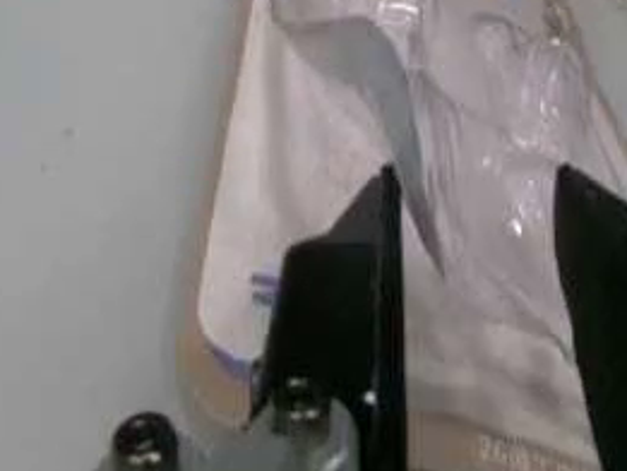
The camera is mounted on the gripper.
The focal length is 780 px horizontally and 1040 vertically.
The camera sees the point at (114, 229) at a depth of 13.4 cm.
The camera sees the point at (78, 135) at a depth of 14.5 cm.
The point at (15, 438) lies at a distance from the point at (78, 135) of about 5.1 cm.
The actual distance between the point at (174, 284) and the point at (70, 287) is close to 1.6 cm.
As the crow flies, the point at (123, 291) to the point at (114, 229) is 1.1 cm.
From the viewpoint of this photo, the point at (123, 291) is 12.6 cm away.
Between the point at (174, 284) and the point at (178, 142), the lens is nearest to the point at (174, 284).
